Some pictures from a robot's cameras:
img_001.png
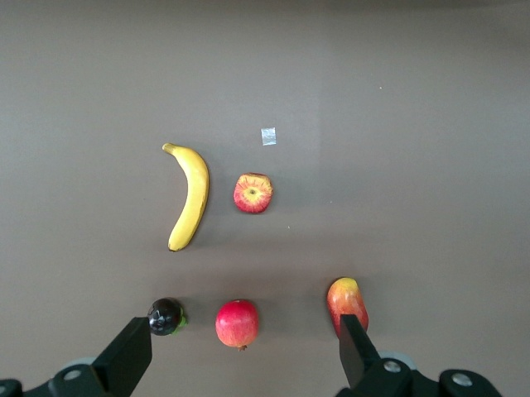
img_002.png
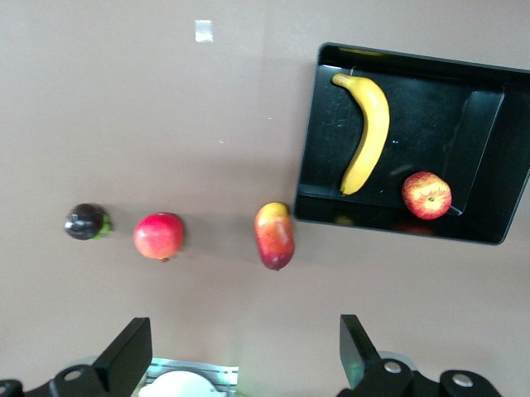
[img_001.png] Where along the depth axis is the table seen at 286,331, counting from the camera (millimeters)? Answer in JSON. {"result_mm": 610}
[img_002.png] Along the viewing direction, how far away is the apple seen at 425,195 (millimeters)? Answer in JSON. {"result_mm": 489}
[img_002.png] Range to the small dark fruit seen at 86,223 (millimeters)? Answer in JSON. {"result_mm": 536}
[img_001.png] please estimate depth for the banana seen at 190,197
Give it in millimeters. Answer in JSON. {"result_mm": 552}
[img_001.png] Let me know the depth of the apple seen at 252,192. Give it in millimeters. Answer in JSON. {"result_mm": 528}
